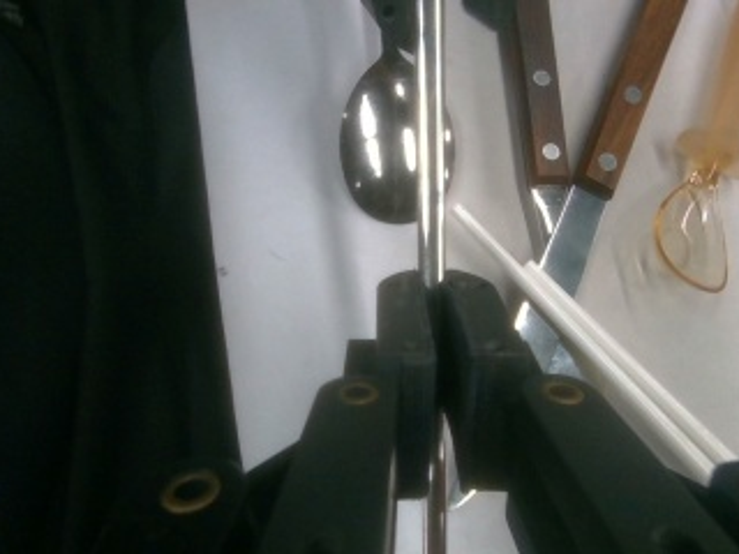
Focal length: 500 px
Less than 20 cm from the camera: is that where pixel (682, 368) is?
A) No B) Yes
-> B) Yes
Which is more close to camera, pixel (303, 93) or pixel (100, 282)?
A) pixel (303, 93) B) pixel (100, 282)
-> A) pixel (303, 93)
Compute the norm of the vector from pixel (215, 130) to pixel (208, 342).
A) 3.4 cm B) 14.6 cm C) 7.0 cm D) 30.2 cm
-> C) 7.0 cm
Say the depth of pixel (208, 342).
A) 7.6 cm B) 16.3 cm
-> B) 16.3 cm
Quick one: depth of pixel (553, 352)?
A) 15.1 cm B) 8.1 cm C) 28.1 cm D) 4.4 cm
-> A) 15.1 cm
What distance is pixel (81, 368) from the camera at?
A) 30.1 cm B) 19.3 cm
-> B) 19.3 cm
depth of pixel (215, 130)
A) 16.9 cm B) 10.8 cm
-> A) 16.9 cm
